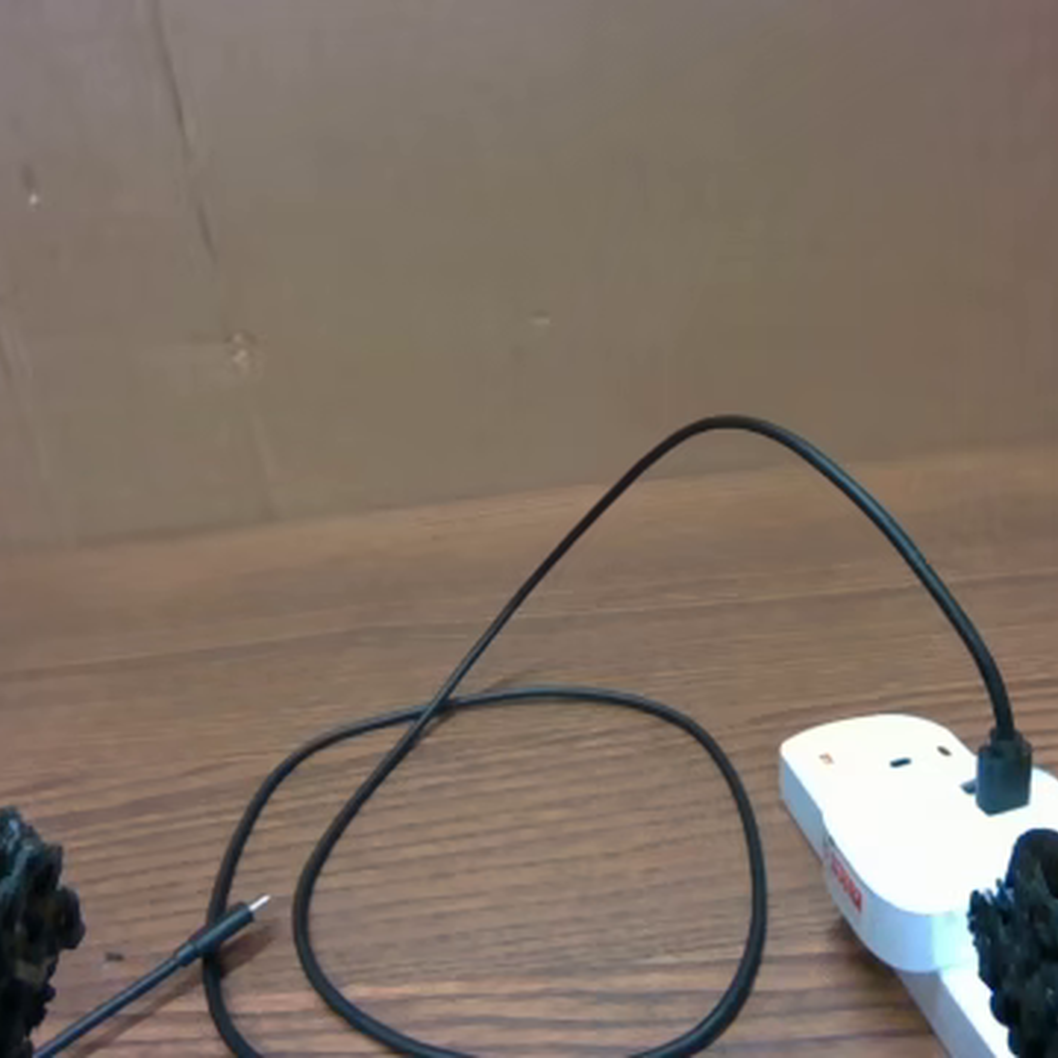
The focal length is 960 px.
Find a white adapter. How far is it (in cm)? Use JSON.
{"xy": [912, 847], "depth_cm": 25.8}
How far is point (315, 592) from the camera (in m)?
0.546
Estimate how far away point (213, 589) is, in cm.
56.5
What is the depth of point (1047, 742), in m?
0.369
